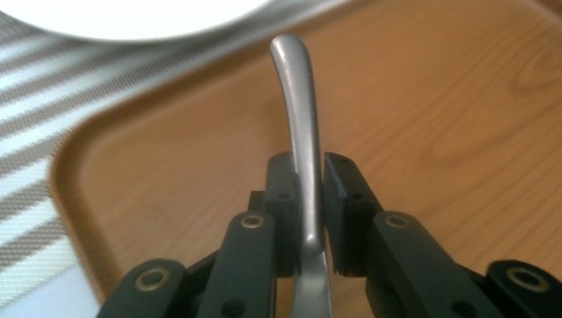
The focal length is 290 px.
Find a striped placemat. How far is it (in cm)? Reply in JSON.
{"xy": [66, 76], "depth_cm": 17.3}
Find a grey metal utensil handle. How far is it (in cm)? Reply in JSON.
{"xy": [289, 53], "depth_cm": 12.2}
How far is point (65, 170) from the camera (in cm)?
13.9
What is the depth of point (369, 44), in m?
0.206
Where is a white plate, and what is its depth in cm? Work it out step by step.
Position in the image: (110, 20)
Edges: (20, 20), (236, 20)
Apparent size = 236 - 20 = 216 px
Physical size ≈ 10.9 cm
Depth = focal length × physical size / apparent size = 290 × 10.9 / 216 = 14.6 cm
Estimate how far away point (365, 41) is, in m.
0.207
